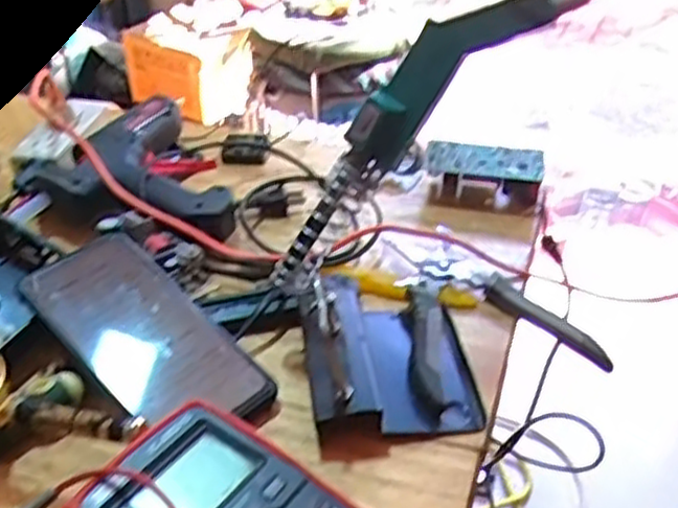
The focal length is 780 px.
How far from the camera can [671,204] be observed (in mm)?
1673

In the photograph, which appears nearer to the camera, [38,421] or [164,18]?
[38,421]

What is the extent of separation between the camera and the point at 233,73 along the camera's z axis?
4.941 ft

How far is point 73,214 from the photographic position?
58.8 cm

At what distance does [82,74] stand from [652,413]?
1.289m

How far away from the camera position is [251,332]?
50.7 cm

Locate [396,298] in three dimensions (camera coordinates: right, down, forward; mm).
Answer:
(39, 30, 532)

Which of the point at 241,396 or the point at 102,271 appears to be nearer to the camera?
the point at 241,396

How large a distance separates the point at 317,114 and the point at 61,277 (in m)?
0.909

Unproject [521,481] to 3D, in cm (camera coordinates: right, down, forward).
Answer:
(24.7, 30.7, 105.5)

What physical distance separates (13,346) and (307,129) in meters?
0.932

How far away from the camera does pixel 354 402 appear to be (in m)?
0.428

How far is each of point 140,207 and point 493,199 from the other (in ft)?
0.928

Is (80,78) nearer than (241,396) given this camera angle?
No

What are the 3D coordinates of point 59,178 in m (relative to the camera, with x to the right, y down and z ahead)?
(-0.207, -0.056, 0.584)

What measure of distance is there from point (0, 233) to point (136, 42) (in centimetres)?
105.3

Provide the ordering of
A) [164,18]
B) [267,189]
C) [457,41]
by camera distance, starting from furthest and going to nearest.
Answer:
[164,18], [267,189], [457,41]

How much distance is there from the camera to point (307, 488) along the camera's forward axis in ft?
1.168

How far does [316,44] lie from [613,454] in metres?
0.775

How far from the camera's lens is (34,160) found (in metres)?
0.642

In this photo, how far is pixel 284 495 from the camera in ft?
1.153

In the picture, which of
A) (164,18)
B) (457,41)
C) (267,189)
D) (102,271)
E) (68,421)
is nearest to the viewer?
(68,421)

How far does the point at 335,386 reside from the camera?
1.409 ft
